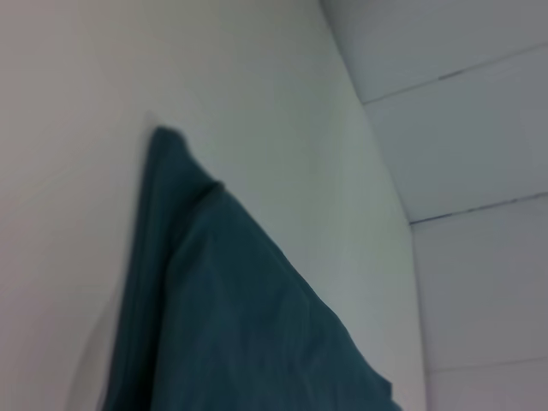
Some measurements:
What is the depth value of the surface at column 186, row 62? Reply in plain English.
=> The distance from the camera to the surface at column 186, row 62 is 39.4 cm.
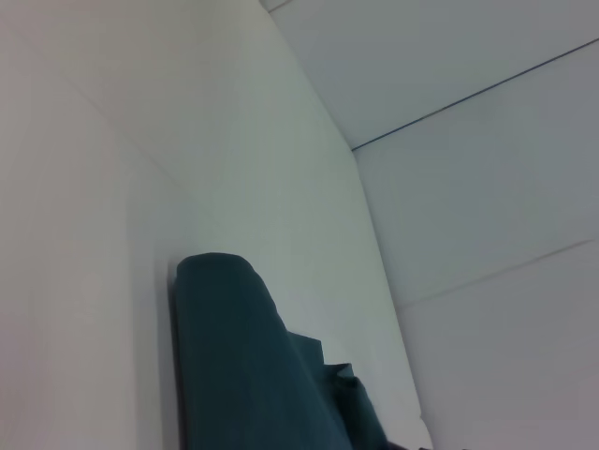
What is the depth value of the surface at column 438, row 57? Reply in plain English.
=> The distance from the camera to the surface at column 438, row 57 is 104.9 cm.
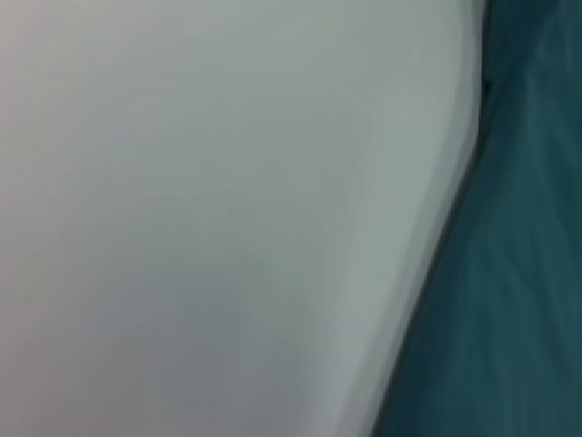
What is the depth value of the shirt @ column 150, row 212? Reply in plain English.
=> The distance from the camera to the shirt @ column 150, row 212 is 16.9 cm.
